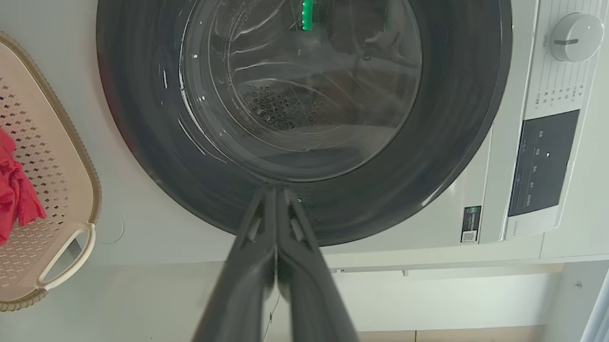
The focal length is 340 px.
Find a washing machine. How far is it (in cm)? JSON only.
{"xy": [334, 49], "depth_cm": 42.9}
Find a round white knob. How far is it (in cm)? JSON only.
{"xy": [579, 32], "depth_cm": 34.0}
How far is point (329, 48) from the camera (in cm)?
42.9
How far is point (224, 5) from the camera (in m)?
0.41
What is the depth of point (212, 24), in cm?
40.9
